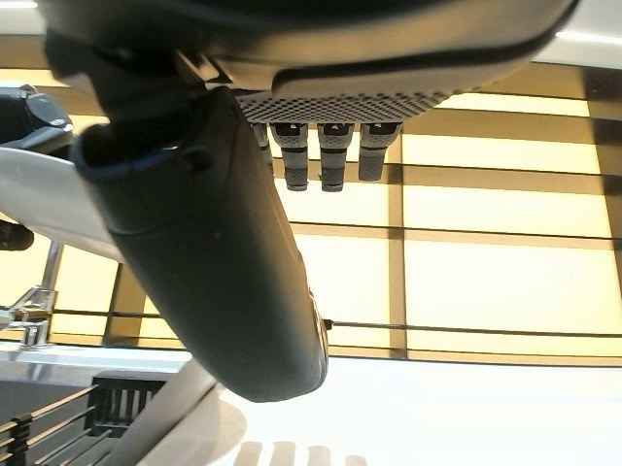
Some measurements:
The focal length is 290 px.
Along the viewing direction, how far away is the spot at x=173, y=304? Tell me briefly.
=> The depth of the spot at x=173, y=304 is 0.063 meters.
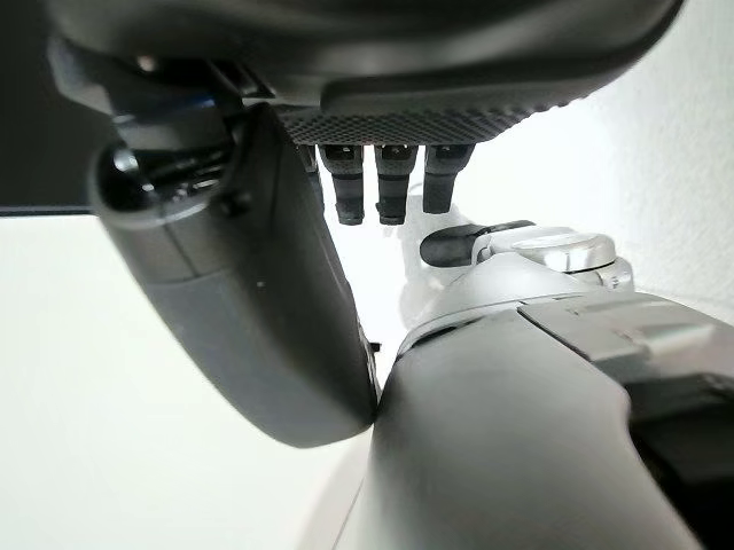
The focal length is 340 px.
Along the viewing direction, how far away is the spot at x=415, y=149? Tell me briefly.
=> The depth of the spot at x=415, y=149 is 0.149 meters.
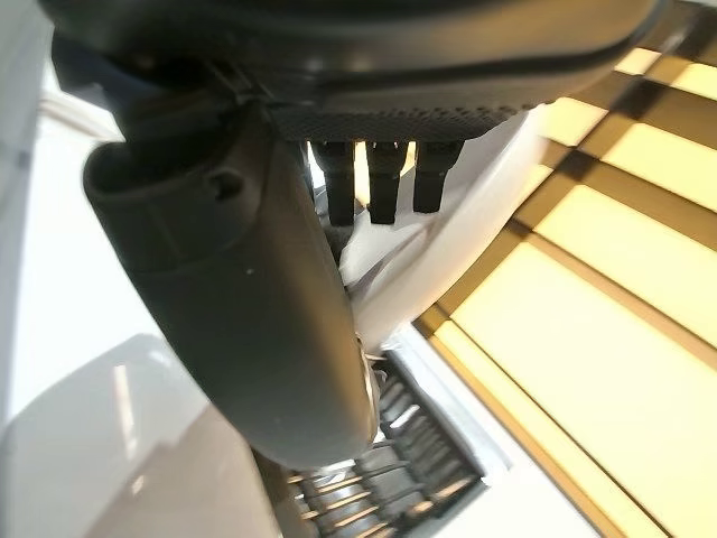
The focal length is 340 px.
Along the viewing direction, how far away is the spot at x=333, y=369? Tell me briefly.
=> The depth of the spot at x=333, y=369 is 0.075 meters.
